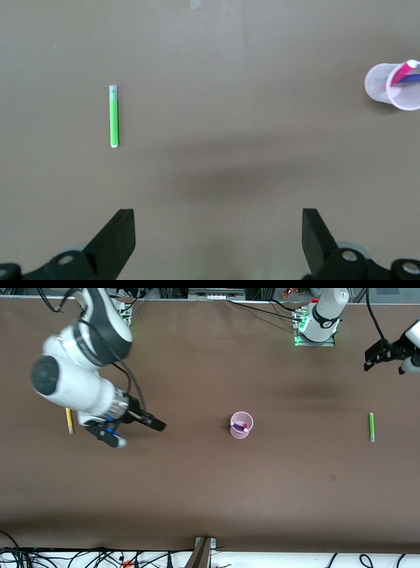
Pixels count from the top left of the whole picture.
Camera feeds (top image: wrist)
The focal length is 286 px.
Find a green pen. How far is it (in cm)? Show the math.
Position in the image: (114, 117)
Edge pixels: (113, 85), (114, 147)
Size in the image = √((114 − 113)² + (147 − 85)²) = 62 px
Real size ≈ 13.3 cm
Depth = focal length × real size ÷ size in the image = 286 × 13.3 ÷ 62 = 61.4 cm
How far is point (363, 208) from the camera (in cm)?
64.9
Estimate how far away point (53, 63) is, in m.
0.592
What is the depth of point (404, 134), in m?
0.628
